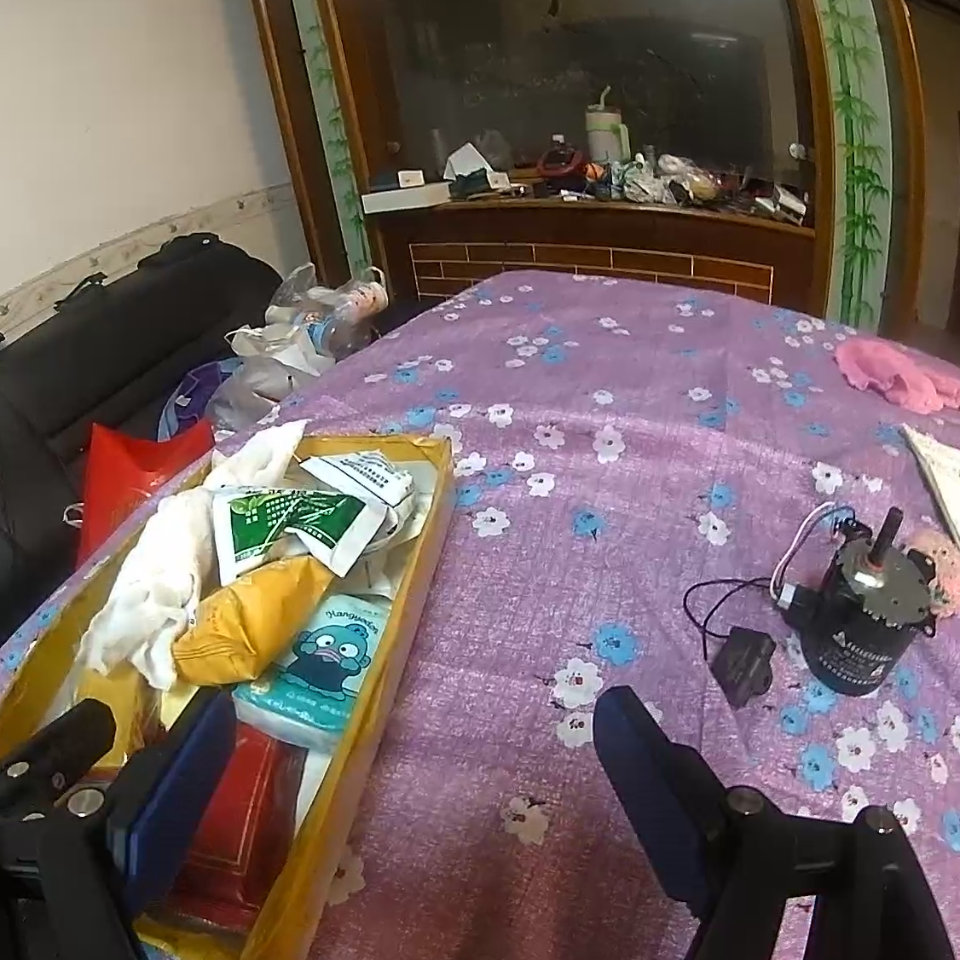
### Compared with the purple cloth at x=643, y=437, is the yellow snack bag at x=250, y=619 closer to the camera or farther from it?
Closer

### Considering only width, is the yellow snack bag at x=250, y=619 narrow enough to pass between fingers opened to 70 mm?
Yes

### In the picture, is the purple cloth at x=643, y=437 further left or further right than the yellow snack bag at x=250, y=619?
Right

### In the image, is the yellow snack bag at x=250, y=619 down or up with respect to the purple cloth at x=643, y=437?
Down

